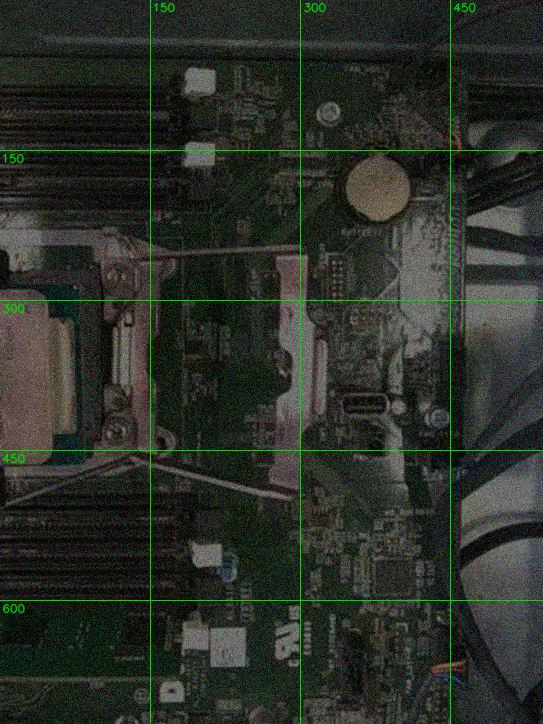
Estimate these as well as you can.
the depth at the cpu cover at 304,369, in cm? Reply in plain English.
Roughly 15.0 centimeters.
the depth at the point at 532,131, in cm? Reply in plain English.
I'd estimate 21.8 centimeters.
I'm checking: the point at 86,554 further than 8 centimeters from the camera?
Yes.
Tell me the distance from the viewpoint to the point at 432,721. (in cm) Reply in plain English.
It's about 21.4 centimeters away.
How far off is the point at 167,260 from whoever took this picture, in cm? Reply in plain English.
Roughly 18.6 centimeters.
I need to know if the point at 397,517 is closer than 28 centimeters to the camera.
Yes.
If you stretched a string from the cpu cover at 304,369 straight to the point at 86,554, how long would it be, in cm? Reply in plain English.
I'd say 9.8 centimeters.
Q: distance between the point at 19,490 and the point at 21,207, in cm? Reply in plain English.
About 8.7 centimeters, straight-line.
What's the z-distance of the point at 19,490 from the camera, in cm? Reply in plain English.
Roughly 19.1 centimeters.
